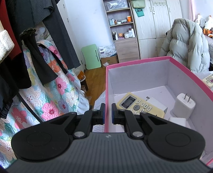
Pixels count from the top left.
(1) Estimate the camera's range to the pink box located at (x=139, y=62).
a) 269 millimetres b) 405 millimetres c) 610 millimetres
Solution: a
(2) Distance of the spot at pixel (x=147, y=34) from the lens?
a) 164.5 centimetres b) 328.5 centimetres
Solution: a
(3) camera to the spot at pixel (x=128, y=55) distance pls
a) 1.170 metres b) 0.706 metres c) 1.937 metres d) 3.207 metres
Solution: c
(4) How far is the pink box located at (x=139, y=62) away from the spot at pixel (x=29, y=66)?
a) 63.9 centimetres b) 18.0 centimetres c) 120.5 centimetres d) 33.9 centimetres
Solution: a
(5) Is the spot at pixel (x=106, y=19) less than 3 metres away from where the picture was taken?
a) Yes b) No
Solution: a
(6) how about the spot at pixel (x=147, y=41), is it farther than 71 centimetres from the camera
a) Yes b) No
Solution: a
